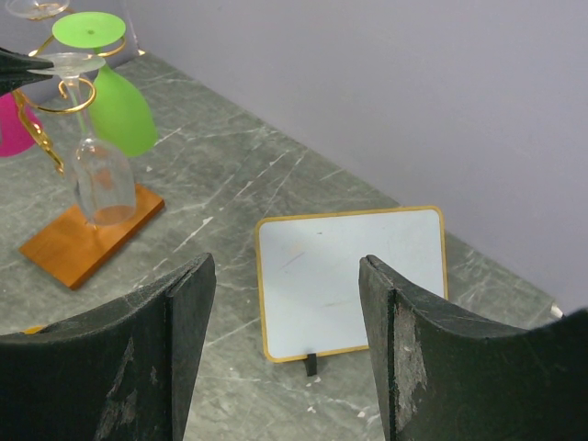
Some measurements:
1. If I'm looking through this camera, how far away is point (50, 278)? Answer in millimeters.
about 583 millimeters
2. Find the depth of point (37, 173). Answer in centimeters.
about 69.6 centimeters
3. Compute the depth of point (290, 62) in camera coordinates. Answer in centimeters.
about 68.9 centimeters
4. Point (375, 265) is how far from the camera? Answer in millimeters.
about 129 millimeters
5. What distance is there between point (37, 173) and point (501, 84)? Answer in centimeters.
about 82.0 centimeters
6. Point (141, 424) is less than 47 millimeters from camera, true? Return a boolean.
false
